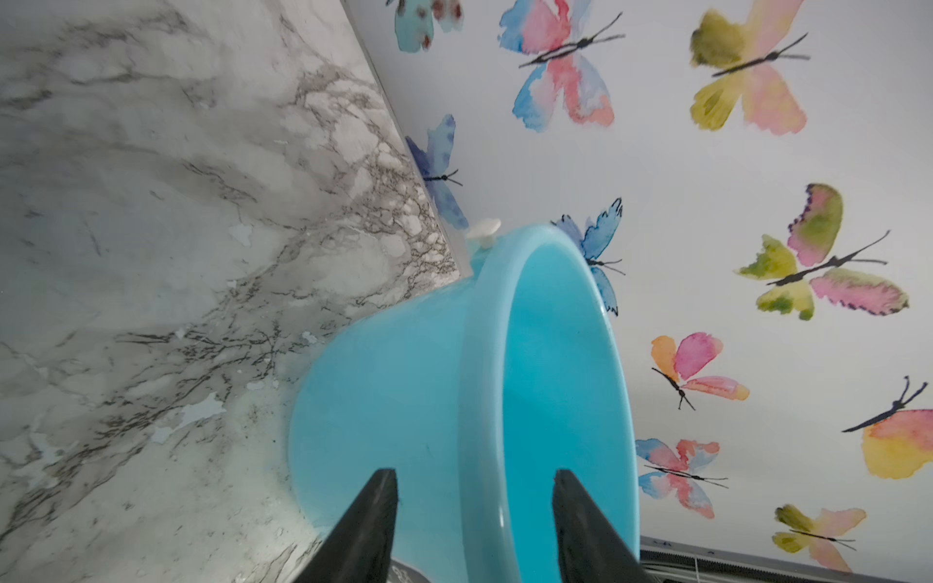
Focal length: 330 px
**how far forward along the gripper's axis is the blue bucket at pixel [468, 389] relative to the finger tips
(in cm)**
2.0

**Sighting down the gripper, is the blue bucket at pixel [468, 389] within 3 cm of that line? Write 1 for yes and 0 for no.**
1

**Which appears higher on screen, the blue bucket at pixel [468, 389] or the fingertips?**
the blue bucket at pixel [468, 389]

